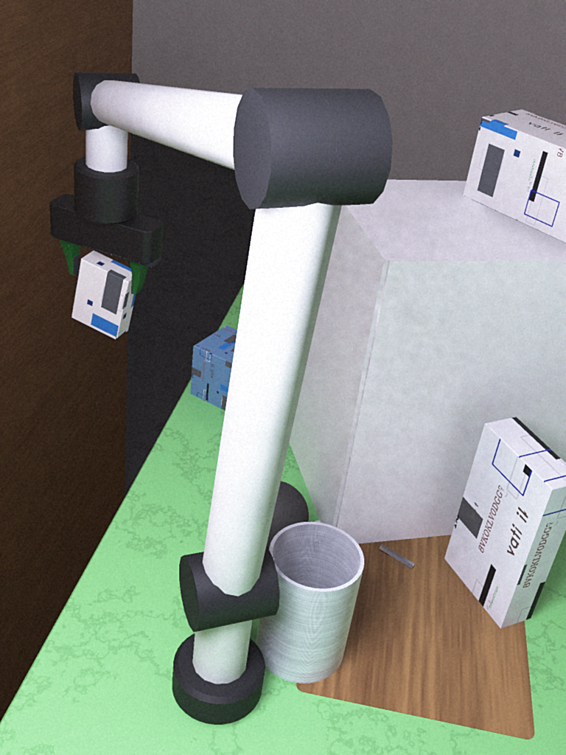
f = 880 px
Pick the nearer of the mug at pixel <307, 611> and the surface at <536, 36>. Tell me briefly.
Looks like the mug at pixel <307, 611>.
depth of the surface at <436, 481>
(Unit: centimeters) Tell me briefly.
Roughly 88.9 centimeters.
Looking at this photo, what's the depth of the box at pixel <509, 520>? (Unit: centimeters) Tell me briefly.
Around 80.0 centimeters.
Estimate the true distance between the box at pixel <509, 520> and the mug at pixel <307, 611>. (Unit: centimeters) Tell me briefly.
That's roughly 21.5 centimeters.
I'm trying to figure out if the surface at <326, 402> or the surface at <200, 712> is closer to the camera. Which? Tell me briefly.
The surface at <200, 712> is closest.
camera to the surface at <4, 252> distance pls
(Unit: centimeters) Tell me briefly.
121.8 centimeters from the camera.
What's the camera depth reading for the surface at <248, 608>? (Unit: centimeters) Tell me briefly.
65.9 centimeters.
